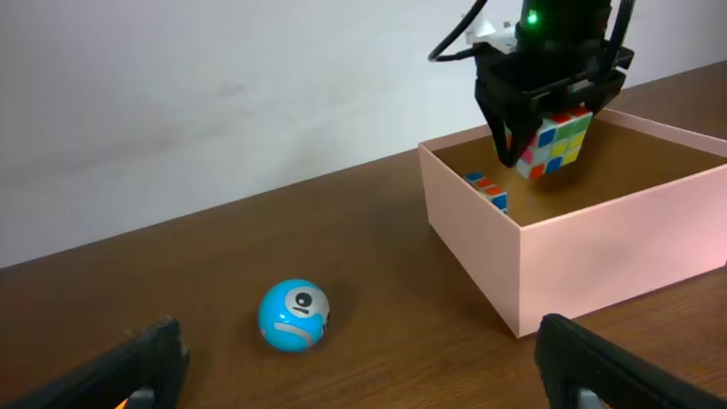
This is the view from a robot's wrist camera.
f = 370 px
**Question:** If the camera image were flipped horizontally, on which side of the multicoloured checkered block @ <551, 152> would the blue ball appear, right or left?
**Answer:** right

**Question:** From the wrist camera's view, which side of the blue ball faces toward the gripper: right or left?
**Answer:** right

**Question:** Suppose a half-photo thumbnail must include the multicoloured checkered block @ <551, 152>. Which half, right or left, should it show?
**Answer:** right

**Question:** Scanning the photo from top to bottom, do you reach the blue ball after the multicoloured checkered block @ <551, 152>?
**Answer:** yes

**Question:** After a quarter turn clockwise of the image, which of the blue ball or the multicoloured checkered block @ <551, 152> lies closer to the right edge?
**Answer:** the multicoloured checkered block

